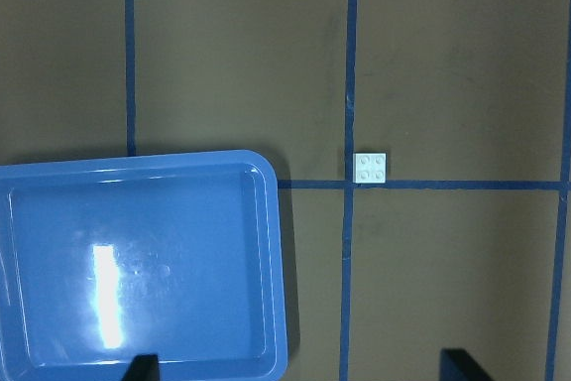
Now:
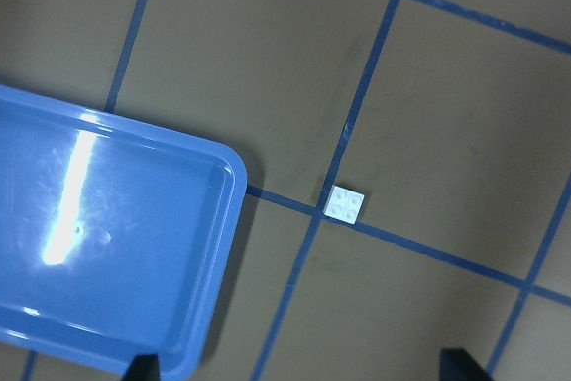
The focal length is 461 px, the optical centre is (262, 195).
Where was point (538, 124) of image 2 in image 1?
[521, 36]
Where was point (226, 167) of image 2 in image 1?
[252, 169]
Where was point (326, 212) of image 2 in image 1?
[356, 180]
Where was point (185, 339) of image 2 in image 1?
[267, 339]
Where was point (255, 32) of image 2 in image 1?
[238, 42]
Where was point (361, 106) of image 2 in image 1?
[355, 75]
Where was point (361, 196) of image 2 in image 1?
[383, 155]
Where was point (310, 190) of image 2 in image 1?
[334, 165]
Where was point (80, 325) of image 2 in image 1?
[170, 359]
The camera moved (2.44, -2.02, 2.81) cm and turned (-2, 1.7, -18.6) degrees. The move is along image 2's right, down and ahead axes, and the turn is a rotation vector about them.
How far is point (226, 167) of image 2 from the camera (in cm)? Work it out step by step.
Same point in image 1: (252, 169)
Lens distortion: small
Corrected for the turn = (252, 169) rotated by (2, -1.7, 18.6) degrees = (250, 149)
Shift in x = 250 − 226 = 24 px
Pixels from centre = 250 − 262 = -12 px
Depth = (focal length × move right − pixels from centre × move ahead) ÷ shift = (461 × 2.44 − (-12) × 2.81) ÷ 24 = (1124.84 − (-33.72)) ÷ 24 = 1158.56 ÷ 24 = 48.3 cm
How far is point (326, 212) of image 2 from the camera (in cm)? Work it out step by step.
Same point in image 1: (356, 180)
Lens distortion: small
Corrected for the turn = (356, 180) rotated by (2, -1.7, 18.6) degrees = (345, 193)
Shift in x = 345 − 326 = 19 px
Pixels from centre = 345 − 262 = 83 px
Depth = (focal length × move right − pixels from centre × move ahead) ÷ shift = (461 × 2.44 − 83 × 2.81) ÷ 19 = (1124.84 − 233.23) ÷ 19 = 891.61 ÷ 19 = 46.9 cm
